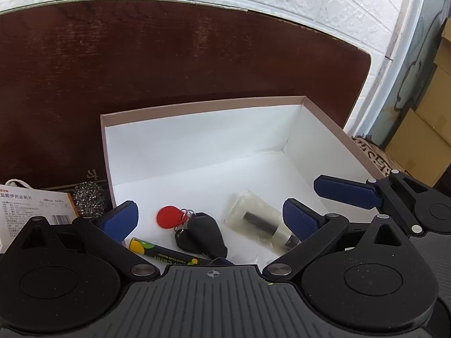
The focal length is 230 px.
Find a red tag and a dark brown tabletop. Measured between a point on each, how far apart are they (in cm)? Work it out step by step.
Red tag: pixel (169, 217), depth ≈ 27.9 cm
Dark brown tabletop: pixel (140, 66), depth ≈ 22.1 cm
Gap across the image ≈ 17.2 cm
Depth gap = 27.9 − 22.1 = 5.8 cm
Straight-line distance = √(gap across the image² + depth gap²) = √(17.2² + 5.8²) = 18.2 cm
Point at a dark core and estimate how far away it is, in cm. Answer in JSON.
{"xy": [261, 218], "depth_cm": 28.6}
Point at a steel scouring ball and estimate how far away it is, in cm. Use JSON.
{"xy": [88, 197], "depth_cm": 24.4}
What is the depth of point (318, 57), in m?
0.32
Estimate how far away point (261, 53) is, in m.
0.28
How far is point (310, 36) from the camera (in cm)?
29.0
